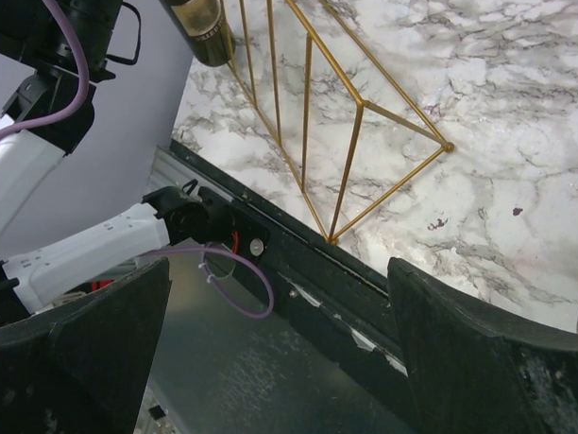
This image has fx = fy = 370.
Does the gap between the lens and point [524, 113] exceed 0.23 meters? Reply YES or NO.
YES.
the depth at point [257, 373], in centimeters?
61.3 centimeters.
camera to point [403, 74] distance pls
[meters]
0.458 meters.
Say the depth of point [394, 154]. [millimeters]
465 millimeters.
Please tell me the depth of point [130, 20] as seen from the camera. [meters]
0.666 meters.
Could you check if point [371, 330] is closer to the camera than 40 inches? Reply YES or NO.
YES.
